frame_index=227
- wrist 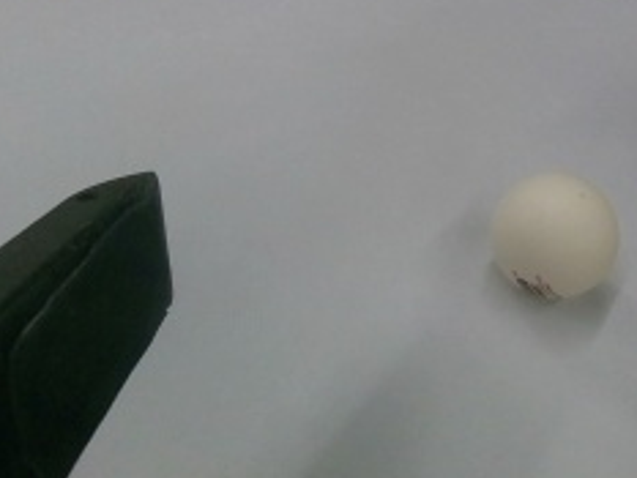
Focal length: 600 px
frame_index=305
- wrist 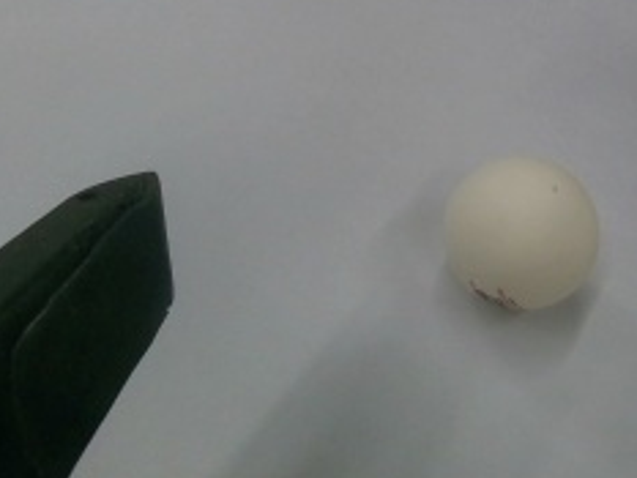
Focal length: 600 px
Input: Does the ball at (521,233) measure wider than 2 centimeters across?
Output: yes
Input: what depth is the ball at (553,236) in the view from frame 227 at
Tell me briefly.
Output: Its depth is about 17.4 centimeters.
